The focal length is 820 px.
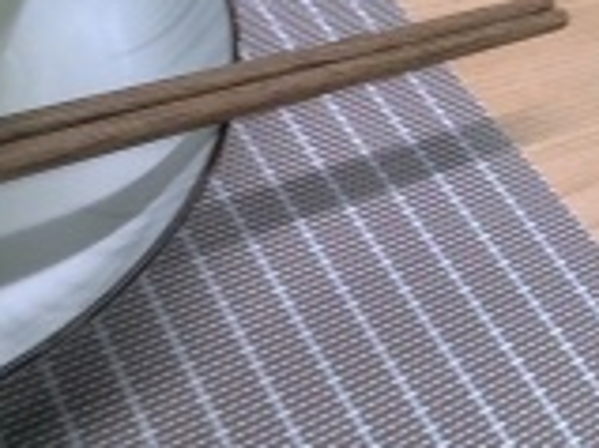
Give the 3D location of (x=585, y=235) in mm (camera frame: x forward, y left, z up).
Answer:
(202, -68, -2)

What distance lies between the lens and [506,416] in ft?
0.564

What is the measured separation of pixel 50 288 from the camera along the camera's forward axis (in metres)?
0.151

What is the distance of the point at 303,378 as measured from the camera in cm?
16.8

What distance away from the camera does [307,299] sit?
0.178m

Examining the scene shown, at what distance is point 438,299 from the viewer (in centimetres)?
18.4

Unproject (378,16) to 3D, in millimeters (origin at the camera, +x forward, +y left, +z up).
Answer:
(231, -22, 59)

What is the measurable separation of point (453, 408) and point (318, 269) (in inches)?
1.59

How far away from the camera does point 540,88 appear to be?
0.227 m

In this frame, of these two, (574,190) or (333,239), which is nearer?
(333,239)

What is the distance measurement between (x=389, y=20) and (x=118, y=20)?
0.078 m

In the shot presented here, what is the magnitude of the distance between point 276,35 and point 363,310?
8.3 cm

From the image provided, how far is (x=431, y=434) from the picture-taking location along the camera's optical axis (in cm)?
16.6

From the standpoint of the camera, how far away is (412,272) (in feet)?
0.612

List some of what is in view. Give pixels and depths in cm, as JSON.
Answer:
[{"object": "grey striped woven placemat", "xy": [322, 363], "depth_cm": 17.0}, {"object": "white round plate", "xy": [133, 5], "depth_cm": 19.6}]

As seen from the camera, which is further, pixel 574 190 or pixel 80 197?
pixel 574 190
